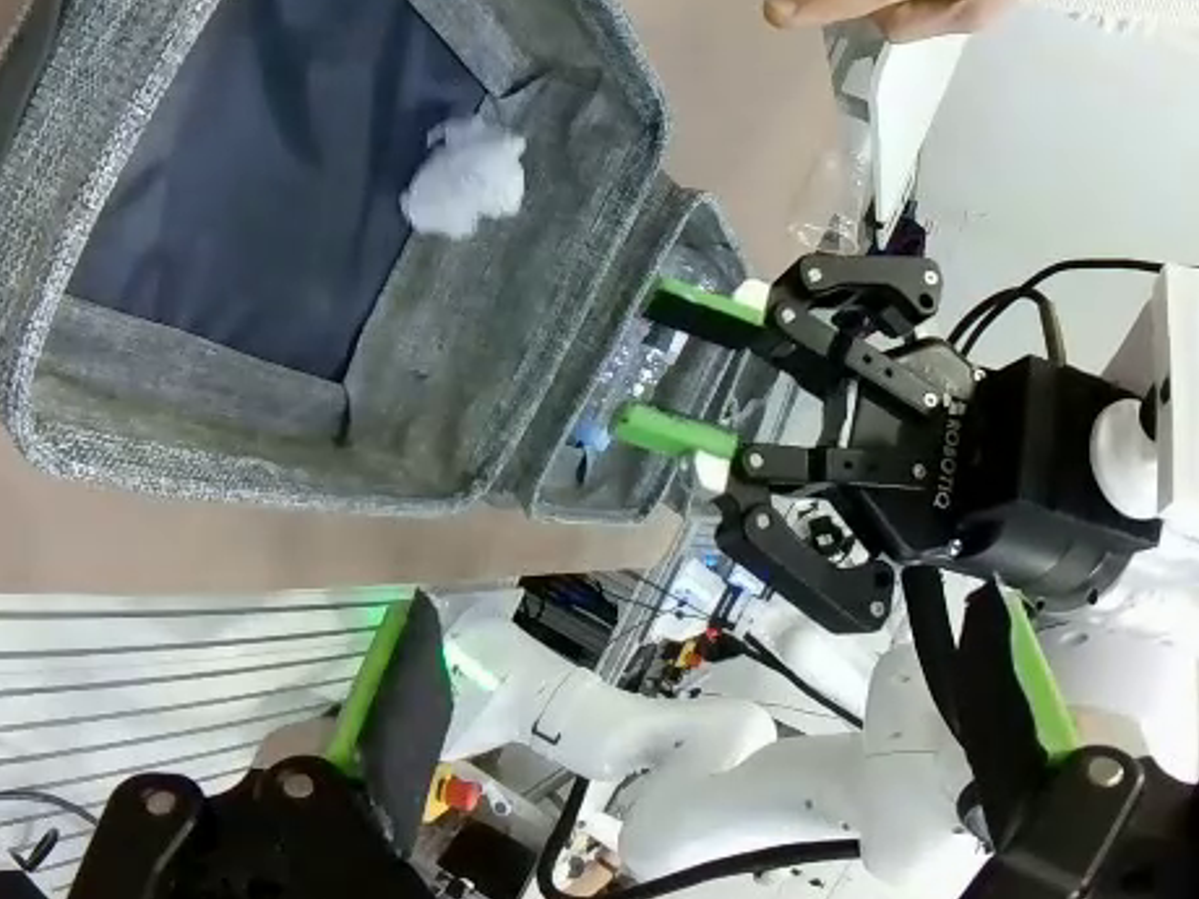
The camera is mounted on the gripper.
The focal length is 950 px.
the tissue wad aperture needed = 2.1 inches
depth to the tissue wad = 17.6 inches
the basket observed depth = 7.6 inches
